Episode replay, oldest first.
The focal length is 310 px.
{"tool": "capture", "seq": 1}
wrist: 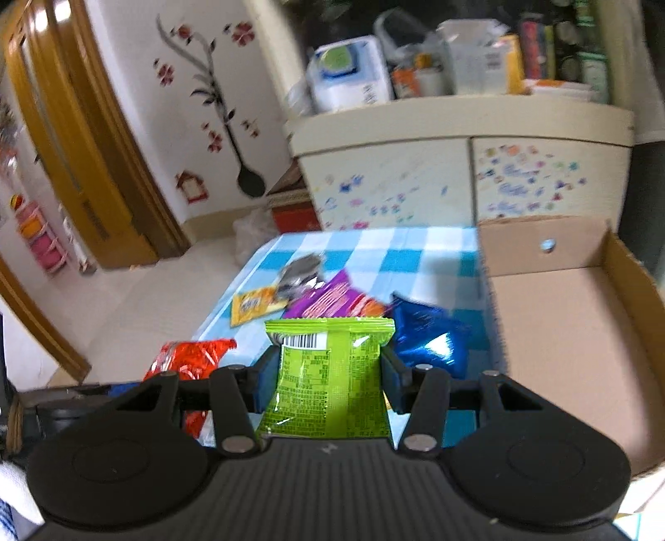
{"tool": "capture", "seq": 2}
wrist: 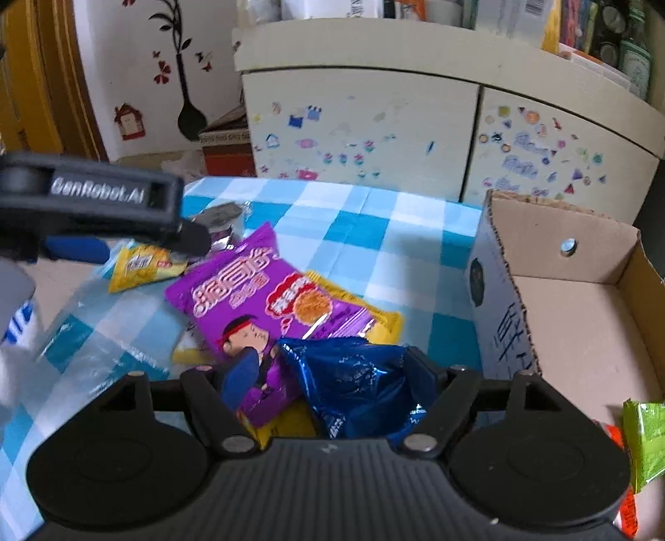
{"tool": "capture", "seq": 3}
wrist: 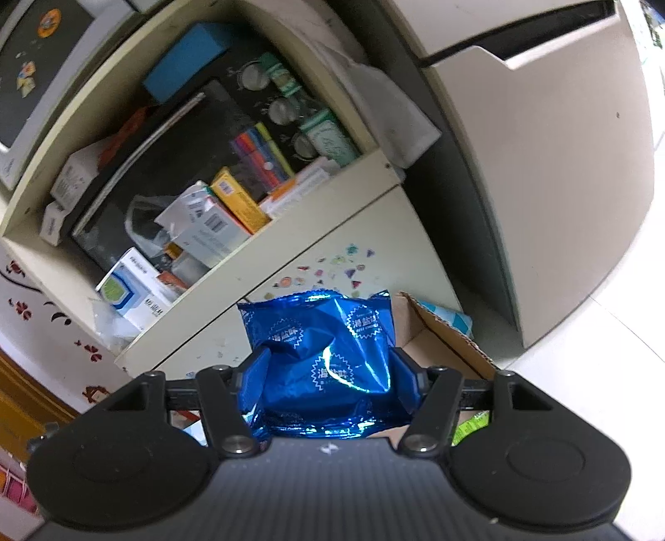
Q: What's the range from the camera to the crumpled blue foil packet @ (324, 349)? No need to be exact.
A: 124 mm
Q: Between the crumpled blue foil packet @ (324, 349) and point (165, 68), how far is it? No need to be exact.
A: 458 mm
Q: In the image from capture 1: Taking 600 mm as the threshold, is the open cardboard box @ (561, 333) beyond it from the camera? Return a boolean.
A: False
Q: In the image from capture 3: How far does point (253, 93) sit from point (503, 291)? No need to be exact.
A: 510 mm
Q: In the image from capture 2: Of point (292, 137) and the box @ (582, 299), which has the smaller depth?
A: The box @ (582, 299)
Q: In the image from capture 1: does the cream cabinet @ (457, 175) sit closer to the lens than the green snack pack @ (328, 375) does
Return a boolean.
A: False
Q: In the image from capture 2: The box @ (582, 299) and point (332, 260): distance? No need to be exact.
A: 238 mm
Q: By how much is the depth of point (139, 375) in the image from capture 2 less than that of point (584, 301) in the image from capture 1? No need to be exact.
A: 187 mm
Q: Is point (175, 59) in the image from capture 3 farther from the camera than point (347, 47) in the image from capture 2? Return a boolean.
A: True
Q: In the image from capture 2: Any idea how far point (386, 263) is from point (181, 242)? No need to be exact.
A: 177 mm
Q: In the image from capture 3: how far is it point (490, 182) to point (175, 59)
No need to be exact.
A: 451 mm
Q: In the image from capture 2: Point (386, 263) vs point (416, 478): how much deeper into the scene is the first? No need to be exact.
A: 222 mm
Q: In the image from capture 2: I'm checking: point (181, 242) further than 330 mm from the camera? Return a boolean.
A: False
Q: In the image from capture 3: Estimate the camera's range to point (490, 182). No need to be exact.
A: 311 mm
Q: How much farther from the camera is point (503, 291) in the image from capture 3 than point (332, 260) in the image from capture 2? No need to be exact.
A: 204 mm
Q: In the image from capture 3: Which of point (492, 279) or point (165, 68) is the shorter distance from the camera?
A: Point (165, 68)
